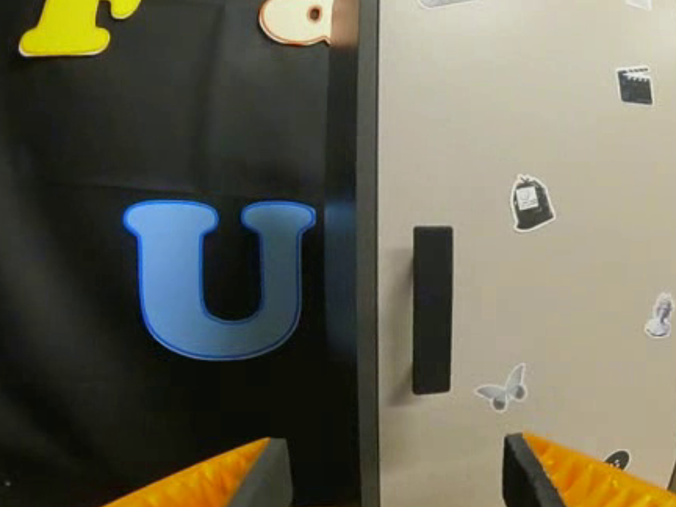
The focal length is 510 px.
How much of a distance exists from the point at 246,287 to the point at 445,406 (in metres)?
0.52

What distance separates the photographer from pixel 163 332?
813 millimetres

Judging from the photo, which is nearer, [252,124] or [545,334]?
[545,334]

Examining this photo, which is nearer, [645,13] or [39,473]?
[645,13]

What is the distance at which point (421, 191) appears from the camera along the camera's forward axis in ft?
1.26

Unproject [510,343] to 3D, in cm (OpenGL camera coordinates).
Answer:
(14.4, -8.9, -39.9)

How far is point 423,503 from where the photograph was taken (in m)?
0.41

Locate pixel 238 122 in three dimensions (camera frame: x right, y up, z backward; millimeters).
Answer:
(-178, 256, -838)

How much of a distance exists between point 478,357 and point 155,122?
0.69 meters

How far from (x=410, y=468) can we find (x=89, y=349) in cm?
61.6

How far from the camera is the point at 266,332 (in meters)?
0.86

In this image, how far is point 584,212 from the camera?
39.4cm

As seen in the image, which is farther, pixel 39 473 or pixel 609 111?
pixel 39 473

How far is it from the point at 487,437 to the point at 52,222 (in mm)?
748

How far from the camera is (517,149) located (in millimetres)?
386

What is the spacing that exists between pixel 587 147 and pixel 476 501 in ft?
1.28

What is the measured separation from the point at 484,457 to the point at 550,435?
0.07 metres

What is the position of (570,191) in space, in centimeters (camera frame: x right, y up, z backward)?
(19.8, 5.7, -39.2)

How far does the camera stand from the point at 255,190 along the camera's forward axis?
84.9cm

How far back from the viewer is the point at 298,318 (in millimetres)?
868

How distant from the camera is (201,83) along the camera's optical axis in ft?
2.68
